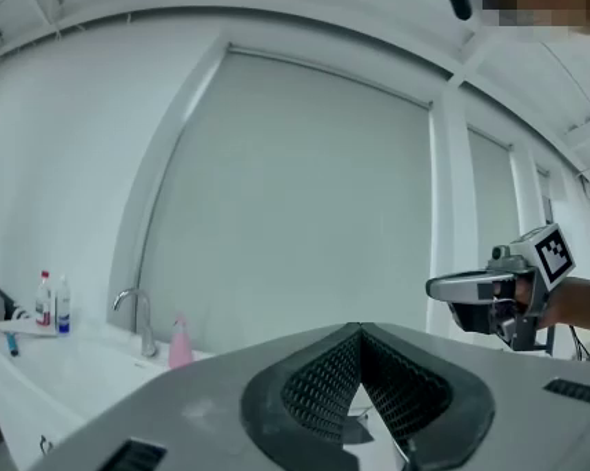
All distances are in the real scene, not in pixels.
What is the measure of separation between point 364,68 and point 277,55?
0.60 metres

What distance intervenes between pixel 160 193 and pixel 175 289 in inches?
19.02

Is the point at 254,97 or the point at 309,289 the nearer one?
the point at 309,289

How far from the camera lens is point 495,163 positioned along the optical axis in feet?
3.83

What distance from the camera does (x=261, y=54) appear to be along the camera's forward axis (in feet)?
3.82

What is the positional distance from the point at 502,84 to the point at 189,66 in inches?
86.13

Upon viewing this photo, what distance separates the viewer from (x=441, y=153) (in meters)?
1.04

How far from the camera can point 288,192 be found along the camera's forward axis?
1059mm

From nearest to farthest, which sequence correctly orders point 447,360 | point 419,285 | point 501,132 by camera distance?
1. point 447,360
2. point 419,285
3. point 501,132

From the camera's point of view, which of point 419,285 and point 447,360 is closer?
point 447,360

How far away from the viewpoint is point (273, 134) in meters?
1.10

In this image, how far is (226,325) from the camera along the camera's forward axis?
0.96 meters

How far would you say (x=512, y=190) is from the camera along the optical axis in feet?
3.73

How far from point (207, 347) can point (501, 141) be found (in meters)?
2.67

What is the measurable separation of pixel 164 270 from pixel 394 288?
3.810 ft

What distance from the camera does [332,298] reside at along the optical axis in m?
0.99

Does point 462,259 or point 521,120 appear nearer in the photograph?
point 462,259

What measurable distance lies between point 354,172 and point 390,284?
64.9cm

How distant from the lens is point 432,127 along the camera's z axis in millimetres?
1152

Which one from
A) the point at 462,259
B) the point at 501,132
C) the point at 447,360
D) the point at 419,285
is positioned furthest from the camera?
the point at 501,132

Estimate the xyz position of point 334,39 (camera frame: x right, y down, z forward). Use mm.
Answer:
(171, -1273, 1020)

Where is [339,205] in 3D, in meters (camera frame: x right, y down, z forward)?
(0.229, -0.155, 1.057)

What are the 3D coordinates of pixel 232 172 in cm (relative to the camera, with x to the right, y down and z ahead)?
(-32.9, -31.5, 106.6)
